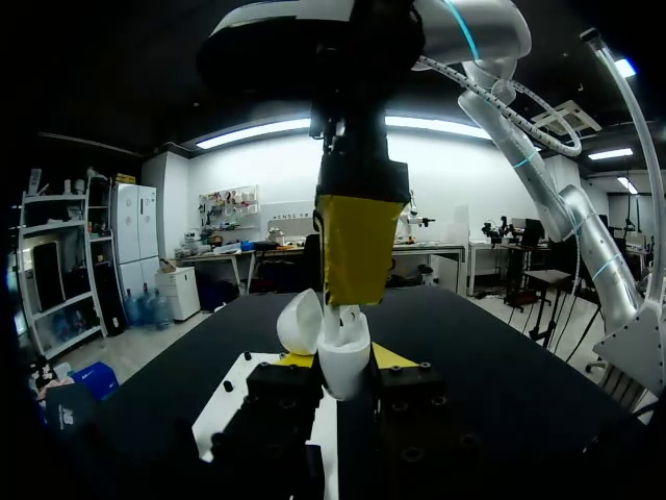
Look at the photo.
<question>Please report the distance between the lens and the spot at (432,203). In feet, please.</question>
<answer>9.9</answer>
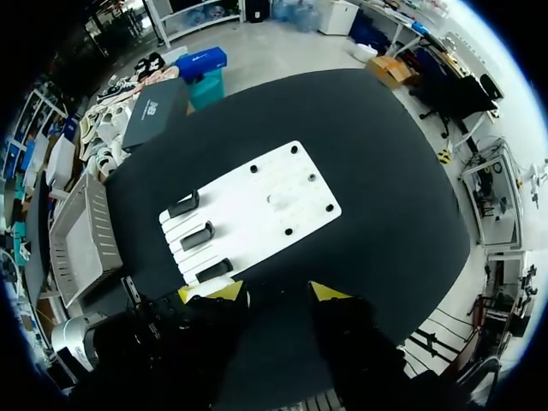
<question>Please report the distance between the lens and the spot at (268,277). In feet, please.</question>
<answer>0.9</answer>
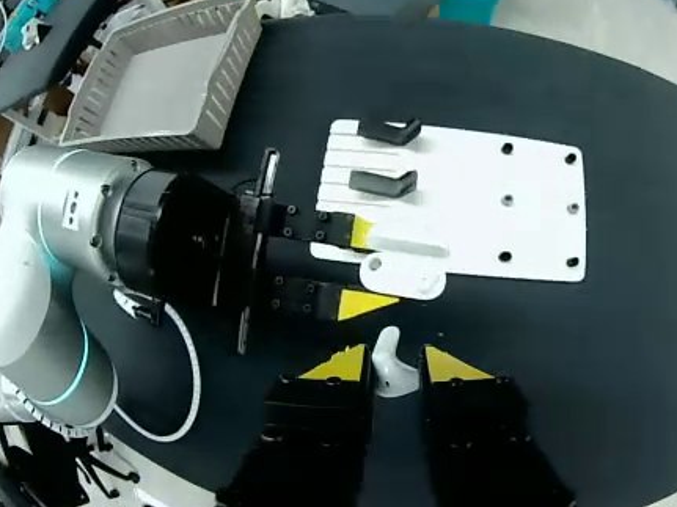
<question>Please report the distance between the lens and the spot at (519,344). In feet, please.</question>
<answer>1.0</answer>
